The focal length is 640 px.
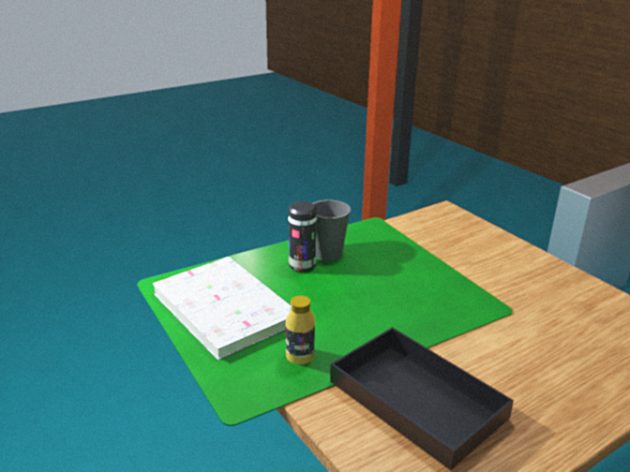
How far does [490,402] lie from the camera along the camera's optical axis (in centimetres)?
92.9

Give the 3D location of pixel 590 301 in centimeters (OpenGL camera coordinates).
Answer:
(51.4, -12.2, -118.5)

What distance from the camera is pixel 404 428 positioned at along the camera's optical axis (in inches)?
34.56

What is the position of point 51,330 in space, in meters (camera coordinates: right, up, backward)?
(-1.048, -0.374, -2.555)

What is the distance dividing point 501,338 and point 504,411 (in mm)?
212

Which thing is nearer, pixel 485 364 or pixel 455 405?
pixel 455 405

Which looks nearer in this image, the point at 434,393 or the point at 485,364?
the point at 434,393

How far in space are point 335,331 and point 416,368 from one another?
0.159 m

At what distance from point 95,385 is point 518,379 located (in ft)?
5.631

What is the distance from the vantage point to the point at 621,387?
0.979 metres

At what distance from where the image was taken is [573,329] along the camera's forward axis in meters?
1.108

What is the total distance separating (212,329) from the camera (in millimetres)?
1057

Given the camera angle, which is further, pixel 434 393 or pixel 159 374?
pixel 159 374

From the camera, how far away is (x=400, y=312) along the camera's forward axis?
114.3 cm

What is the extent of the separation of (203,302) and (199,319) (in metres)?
0.050

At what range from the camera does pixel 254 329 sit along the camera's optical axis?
1.058m

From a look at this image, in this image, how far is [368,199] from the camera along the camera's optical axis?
2.880m
